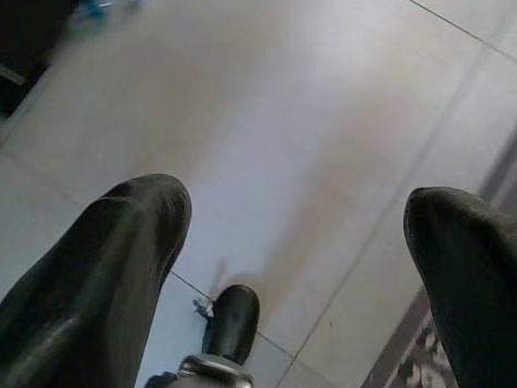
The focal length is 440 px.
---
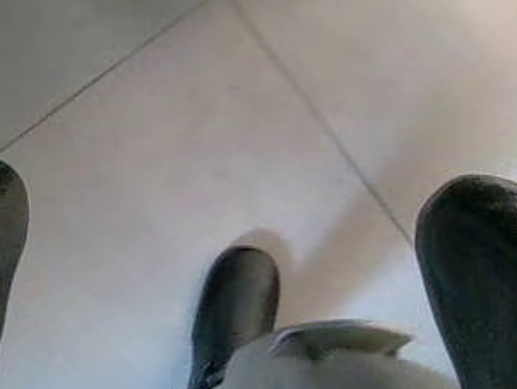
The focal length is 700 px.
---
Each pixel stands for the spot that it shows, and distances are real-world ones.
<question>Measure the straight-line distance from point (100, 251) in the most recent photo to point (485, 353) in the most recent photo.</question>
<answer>55.0 cm</answer>
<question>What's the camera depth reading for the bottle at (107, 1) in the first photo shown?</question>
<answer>71.7 cm</answer>
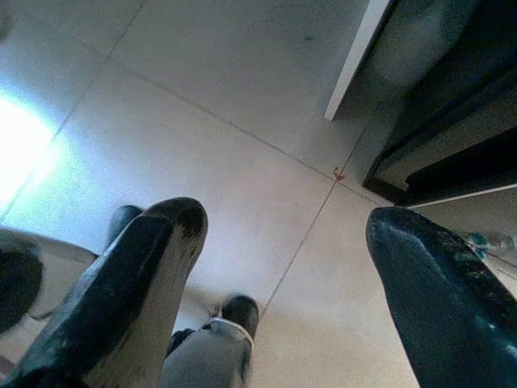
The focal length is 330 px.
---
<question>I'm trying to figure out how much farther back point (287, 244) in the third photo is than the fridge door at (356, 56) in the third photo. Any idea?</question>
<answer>18.9 cm</answer>
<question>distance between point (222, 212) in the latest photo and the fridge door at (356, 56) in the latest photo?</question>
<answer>35.7 cm</answer>
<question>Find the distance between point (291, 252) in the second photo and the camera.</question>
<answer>63.5 cm</answer>
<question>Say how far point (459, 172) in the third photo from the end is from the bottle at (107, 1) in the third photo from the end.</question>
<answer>62.3 cm</answer>
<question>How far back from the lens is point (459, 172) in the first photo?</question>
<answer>63.8 cm</answer>
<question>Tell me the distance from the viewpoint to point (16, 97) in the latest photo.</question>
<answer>66.1 cm</answer>
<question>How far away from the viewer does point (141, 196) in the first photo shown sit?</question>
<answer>8.1 cm</answer>
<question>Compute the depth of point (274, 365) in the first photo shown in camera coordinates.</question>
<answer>65.2 cm</answer>
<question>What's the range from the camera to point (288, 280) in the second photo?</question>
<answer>63.6 cm</answer>
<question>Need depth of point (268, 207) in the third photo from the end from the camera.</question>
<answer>65.8 cm</answer>
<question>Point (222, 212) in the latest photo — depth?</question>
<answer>63.2 cm</answer>
